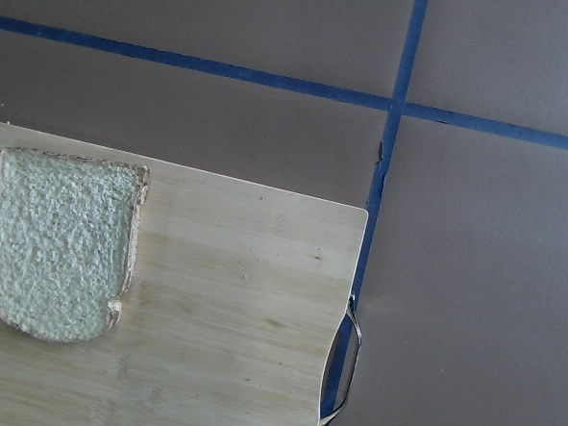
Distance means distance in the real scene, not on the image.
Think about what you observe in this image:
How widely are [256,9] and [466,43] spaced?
0.555 feet

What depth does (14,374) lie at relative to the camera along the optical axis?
346 millimetres

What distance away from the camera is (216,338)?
34.2 cm

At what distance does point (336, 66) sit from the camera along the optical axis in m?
0.353

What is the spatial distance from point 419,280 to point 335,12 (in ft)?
0.729

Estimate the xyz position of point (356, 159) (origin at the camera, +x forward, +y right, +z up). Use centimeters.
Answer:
(35.3, 5.7, 4.3)

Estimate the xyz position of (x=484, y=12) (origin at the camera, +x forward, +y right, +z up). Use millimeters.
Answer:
(351, 159, 159)

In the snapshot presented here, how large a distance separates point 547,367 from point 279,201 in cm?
24.8

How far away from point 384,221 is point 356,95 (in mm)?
103

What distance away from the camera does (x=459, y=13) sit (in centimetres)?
35.1

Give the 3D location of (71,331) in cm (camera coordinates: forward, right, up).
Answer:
(34.3, -16.5, -9.2)

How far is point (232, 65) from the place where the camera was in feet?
1.160

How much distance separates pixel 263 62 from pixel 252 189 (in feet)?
0.338

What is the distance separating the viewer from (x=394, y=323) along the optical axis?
353 mm

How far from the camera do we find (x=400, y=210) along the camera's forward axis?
13.88 inches

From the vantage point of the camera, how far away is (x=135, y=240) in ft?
1.123

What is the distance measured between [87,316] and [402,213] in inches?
10.16

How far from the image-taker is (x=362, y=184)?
353 millimetres
